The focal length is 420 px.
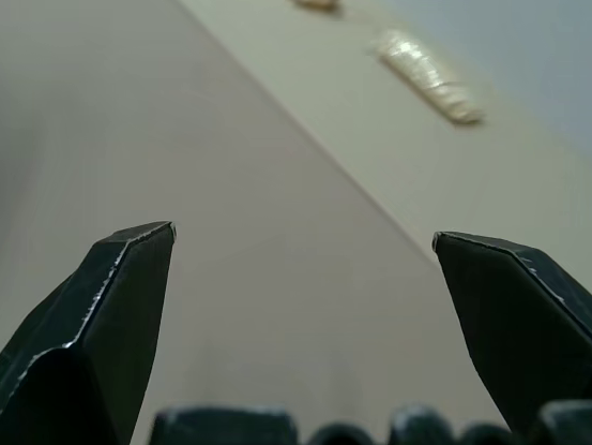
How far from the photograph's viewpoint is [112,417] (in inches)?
2.49

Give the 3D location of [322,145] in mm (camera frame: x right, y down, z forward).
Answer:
(27, -77, 424)

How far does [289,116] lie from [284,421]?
410mm

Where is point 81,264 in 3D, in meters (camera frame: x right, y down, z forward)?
(-0.036, 0.007, 0.069)

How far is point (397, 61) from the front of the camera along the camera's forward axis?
1.882ft

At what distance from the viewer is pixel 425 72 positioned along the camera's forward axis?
0.562 m

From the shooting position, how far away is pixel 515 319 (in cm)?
7.4

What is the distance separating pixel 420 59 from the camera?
0.570 m

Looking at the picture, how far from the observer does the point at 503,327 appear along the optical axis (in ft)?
0.255

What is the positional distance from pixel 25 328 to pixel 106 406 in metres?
0.016

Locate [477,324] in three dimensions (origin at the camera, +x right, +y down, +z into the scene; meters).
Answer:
(0.036, 0.020, 0.087)

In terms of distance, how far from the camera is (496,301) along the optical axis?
80mm

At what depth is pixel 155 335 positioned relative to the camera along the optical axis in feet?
0.284

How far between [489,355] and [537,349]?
13 mm

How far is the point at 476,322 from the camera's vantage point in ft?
0.284

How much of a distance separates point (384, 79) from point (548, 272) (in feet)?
1.824
